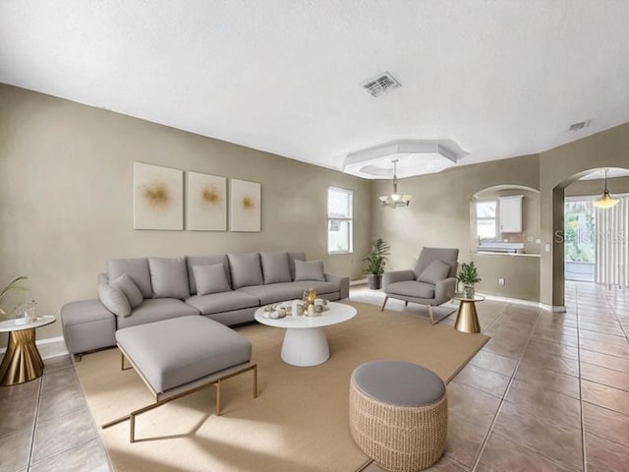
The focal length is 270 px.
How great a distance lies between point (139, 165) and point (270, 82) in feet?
7.17

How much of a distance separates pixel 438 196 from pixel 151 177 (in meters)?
5.61

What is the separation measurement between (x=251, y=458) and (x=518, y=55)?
351 centimetres

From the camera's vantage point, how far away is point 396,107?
10.8 ft

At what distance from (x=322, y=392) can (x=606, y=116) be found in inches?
181

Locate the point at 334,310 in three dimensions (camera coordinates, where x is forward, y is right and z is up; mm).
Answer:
(2955, 217, -798)

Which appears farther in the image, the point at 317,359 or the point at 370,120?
the point at 370,120

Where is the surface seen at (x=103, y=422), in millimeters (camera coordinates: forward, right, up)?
(1824, -1399, -1236)

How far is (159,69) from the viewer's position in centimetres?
258

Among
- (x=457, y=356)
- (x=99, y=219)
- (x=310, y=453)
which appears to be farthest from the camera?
(x=99, y=219)

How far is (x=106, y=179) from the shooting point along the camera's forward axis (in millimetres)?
3443

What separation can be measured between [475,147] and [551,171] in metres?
1.36

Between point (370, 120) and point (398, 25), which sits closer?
point (398, 25)

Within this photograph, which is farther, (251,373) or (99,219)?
(99,219)

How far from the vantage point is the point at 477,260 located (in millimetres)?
5699

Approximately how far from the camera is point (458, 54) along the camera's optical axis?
2.30 meters

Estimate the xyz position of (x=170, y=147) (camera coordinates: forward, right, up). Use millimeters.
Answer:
(3967, -2078, 1284)

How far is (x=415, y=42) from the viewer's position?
85.5 inches

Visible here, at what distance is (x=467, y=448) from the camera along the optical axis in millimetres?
1596

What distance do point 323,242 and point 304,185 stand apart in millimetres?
1349

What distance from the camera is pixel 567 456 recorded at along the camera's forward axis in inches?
60.7

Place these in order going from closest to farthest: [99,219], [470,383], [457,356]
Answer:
[470,383]
[457,356]
[99,219]

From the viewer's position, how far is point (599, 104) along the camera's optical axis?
3078 millimetres
